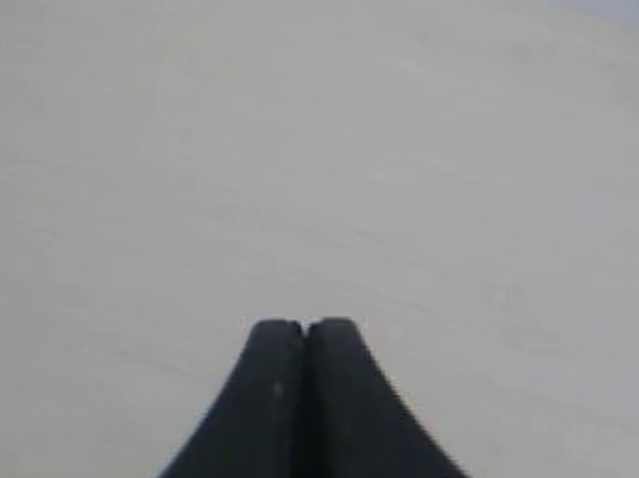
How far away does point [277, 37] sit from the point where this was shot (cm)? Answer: 52.5 centimetres
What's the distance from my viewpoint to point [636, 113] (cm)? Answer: 62.8 centimetres
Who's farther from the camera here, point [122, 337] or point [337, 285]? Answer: point [337, 285]
